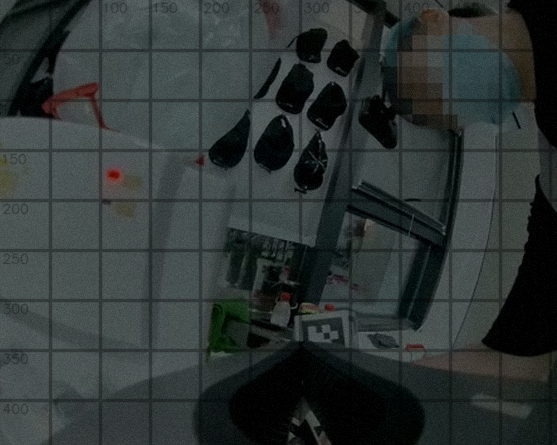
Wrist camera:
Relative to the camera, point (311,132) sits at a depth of 80.8 centimetres.
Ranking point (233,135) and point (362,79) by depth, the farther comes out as point (362,79).
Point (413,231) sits 91.4 centimetres from the camera.
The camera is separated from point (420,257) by 104.4 centimetres.
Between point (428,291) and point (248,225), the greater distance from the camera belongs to point (428,291).
